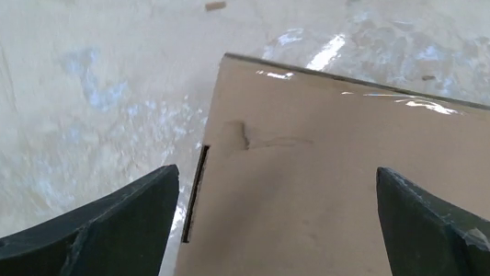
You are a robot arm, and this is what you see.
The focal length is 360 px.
Input: Please find the distance between the box at (282, 250) and the gripper's fingertips. Report lengths in centimetres. Just the number.
Output: 9.3
